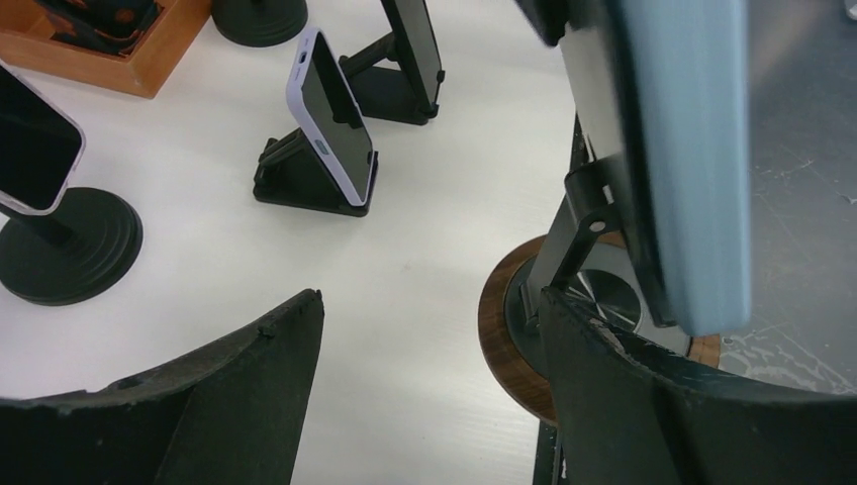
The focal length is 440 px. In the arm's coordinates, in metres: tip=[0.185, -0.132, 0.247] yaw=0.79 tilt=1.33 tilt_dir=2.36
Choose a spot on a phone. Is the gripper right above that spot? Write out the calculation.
Phone: at (687, 153)
Going straight down, the gripper lands at: (421, 391)
Gap right in the image ≈ 0.035 m
Gap up in the image ≈ -0.009 m, after correcting for the viewing angle (in raw pixels, the point is above the landing spot)
Image right, in the arm's axes = (cos(yaw), sin(yaw)) = (cos(0.79), sin(0.79)) = (0.704, 0.710)
Image up, in the arm's axes = (-sin(yaw), cos(yaw)) = (-0.710, 0.704)
Move = gap right × image right + gap up × image up = 0.035 × (0.704, 0.710) + (-0.009) × (-0.710, 0.704) = (0.031, 0.019) m
Target = tip + move = (0.185, -0.132) + (0.031, 0.019) = (0.216, -0.113) m
Length of the move = √(0.031² + 0.019²) = 0.036 m
Lined up (within 0.02 m)? 0.036 ≥ 0.02, so no
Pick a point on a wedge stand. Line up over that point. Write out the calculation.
Wedge stand: at (301, 180)
Going straight down, the gripper lands at: (421, 391)
Gap right in the image ≈ -0.121 m
Gap up in the image ≈ 0.199 m
Image right, in the arm's axes = (cos(yaw), sin(yaw)) = (cos(0.79), sin(0.79)) = (0.704, 0.710)
Image up, in the arm's axes = (-sin(yaw), cos(yaw)) = (-0.710, 0.704)
Move = gap right × image right + gap up × image up = -0.121 × (0.704, 0.710) + 0.199 × (-0.710, 0.704) = (-0.226, 0.054) m
Target = tip + move = (0.185, -0.132) + (-0.226, 0.054) = (-0.041, -0.078) m
Length of the move = √((-0.226)² + 0.054²) = 0.232 m
Lined up already (within 0.02 m)? 0.232 ≥ 0.02, so no
